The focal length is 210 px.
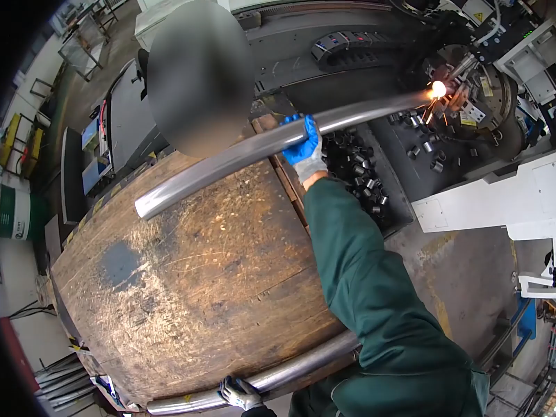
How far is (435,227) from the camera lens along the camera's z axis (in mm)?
931

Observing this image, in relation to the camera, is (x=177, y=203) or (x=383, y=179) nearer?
(x=177, y=203)

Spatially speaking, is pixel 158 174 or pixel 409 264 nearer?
pixel 158 174

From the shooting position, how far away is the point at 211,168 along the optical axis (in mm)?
436

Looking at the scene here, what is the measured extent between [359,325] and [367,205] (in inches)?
42.80

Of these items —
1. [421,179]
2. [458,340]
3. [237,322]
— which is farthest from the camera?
[458,340]

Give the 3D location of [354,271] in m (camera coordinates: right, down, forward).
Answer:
(0.113, 0.095, 0.296)

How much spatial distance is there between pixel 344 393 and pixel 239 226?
17.92 inches

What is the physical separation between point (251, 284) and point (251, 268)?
1.83 inches

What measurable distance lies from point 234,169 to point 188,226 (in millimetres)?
227

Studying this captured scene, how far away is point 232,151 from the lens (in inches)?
17.47

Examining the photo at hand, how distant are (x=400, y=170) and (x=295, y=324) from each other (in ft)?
3.13

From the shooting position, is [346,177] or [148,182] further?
[346,177]

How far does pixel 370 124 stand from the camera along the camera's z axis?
3.629 feet

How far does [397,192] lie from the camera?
111.3 cm

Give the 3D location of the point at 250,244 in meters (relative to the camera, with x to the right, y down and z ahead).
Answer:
(-0.074, 0.093, 0.557)

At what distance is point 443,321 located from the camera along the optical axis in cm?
113.1

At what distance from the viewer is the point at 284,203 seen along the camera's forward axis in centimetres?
56.7

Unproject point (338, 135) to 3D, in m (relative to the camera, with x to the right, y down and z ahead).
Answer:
(0.378, -0.474, 1.276)

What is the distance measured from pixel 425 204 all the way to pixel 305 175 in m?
0.90

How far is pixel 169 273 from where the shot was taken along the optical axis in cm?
54.5

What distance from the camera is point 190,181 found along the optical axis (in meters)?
0.43

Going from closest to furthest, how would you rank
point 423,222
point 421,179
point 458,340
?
point 421,179 < point 423,222 < point 458,340
